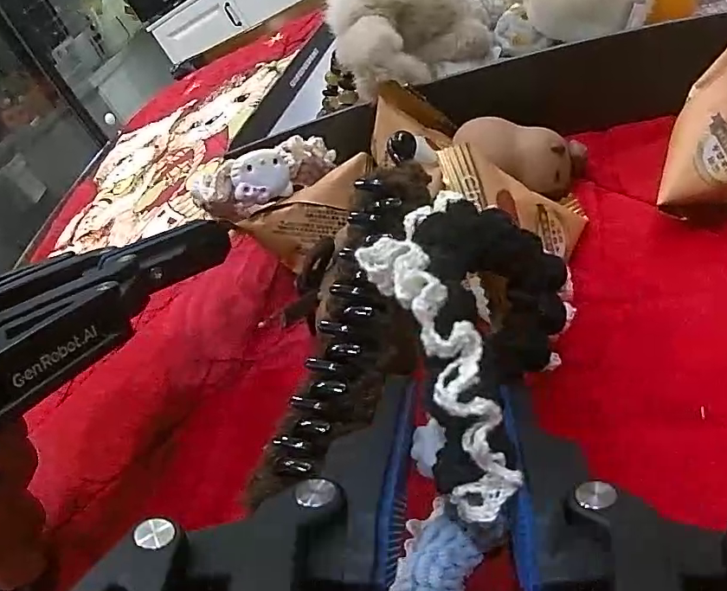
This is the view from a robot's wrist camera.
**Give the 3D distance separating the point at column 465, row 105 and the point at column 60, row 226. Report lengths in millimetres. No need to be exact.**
479 mm

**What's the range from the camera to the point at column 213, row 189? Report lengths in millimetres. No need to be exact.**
183 mm

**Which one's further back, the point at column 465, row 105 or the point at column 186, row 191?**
the point at column 186, row 191

